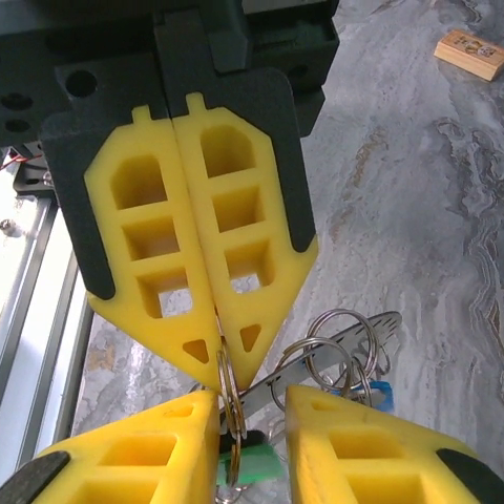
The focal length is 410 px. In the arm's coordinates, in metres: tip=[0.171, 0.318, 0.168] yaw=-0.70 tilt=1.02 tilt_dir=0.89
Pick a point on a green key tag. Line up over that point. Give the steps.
Green key tag: pixel (254, 462)
Where the gripper would land: (252, 407)
Gap right in the image ≈ 0.000 m
Gap up in the image ≈ -0.011 m
Image right, in the arm's axes = (cos(yaw), sin(yaw)) = (cos(-0.70), sin(-0.70)) = (0.765, -0.644)
Image up, in the arm's axes = (-sin(yaw), cos(yaw)) = (0.644, 0.765)
Move = gap right × image right + gap up × image up = 0.000 × (0.765, -0.644) + (-0.011) × (0.644, 0.765) = (-0.007, -0.008) m
Goal = tip + move = (0.171, 0.318) + (-0.007, -0.008) = (0.164, 0.310) m
Length of the move = √((-0.007)² + (-0.008)²) = 0.011 m
Already lined up (within 0.02 m)? 0.011 < 0.02, so yes
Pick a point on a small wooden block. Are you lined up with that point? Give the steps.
Small wooden block: pixel (475, 54)
Where the gripper would land: (252, 407)
Gap right in the image ≈ 0.203 m
Gap up in the image ≈ 0.329 m
Image right, in the arm's axes = (cos(yaw), sin(yaw)) = (cos(-0.70), sin(-0.70)) = (0.765, -0.644)
Image up, in the arm's axes = (-sin(yaw), cos(yaw)) = (0.644, 0.765)
Move = gap right × image right + gap up × image up = 0.203 × (0.765, -0.644) + 0.329 × (0.644, 0.765) = (0.367, 0.121) m
Goal = tip + move = (0.171, 0.318) + (0.367, 0.121) = (0.538, 0.439) m
Length of the move = √(0.367² + 0.121²) = 0.386 m
Lined up (within 0.02 m)? 0.386 ≥ 0.02, so no
